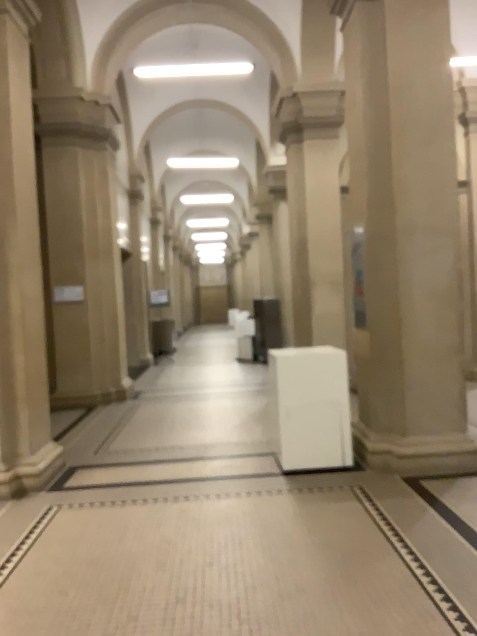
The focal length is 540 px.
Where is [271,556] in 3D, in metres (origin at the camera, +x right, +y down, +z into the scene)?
(0.18, 1.37, 3.06)

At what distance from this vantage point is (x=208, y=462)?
4.83 meters

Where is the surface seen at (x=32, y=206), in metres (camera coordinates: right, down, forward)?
(-1.76, -0.93, 4.55)

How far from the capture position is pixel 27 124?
4539 millimetres

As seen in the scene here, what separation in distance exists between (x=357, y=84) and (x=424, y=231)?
4.62 feet

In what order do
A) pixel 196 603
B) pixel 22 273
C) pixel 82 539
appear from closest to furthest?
pixel 196 603 < pixel 82 539 < pixel 22 273

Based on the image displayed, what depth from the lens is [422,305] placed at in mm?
4449

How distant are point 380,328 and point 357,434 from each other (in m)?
0.98

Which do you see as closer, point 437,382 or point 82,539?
point 82,539

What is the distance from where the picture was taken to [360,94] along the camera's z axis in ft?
15.1

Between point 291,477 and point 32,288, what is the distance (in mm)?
2666

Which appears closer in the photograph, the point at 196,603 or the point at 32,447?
the point at 196,603

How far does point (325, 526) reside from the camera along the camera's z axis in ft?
11.2

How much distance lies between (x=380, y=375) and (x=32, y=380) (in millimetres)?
2974

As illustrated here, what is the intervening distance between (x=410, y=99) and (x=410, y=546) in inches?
134

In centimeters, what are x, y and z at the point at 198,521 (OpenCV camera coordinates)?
(-27, 137, 358)

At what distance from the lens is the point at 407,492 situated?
12.9ft

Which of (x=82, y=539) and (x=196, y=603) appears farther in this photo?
(x=82, y=539)

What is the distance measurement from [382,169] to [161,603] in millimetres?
3593

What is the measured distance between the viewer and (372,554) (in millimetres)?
3029

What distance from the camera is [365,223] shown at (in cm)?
455

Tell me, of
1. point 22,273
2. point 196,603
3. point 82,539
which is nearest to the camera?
point 196,603

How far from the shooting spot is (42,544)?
11.0ft
